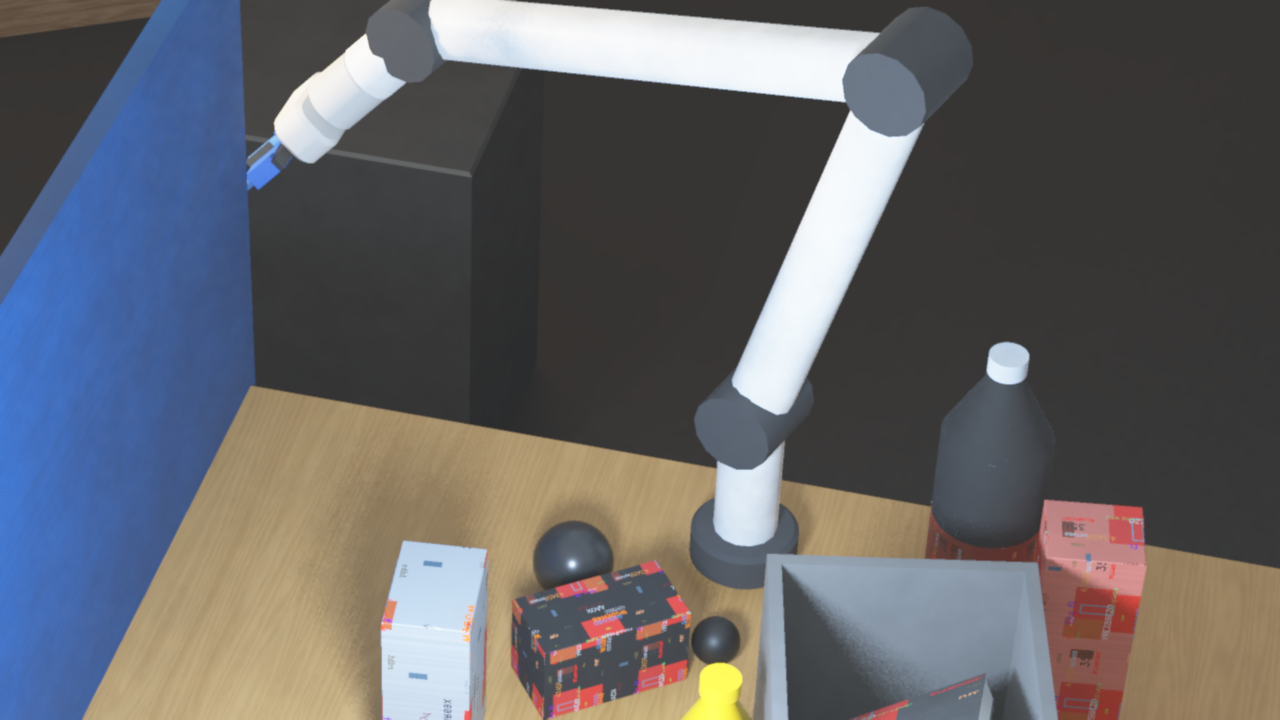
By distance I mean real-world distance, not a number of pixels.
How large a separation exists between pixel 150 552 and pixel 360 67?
0.43 meters

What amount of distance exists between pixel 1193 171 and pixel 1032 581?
239.6cm

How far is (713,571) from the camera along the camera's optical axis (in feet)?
9.11

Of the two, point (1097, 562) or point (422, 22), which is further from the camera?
point (422, 22)

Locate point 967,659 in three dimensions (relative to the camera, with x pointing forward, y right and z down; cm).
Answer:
(254.2, 24.6, 22.5)

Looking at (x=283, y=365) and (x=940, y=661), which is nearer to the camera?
(x=940, y=661)

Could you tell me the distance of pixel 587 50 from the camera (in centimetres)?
263.2

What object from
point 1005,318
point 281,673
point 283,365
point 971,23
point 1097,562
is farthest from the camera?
point 971,23

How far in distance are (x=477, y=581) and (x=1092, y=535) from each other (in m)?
0.46

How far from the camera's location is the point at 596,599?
2.66 meters

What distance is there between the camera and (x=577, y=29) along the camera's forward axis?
8.660ft

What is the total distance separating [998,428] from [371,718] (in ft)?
1.78

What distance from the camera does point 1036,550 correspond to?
2635 mm

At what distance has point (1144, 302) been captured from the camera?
4.54m

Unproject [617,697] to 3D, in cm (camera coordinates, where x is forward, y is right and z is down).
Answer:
(267.5, -1.8, 26.7)

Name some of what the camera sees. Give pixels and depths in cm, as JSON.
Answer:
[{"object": "ball", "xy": [715, 640], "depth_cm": 268.5}]

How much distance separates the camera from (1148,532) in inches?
164.49

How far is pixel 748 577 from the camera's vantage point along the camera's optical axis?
276.9 centimetres
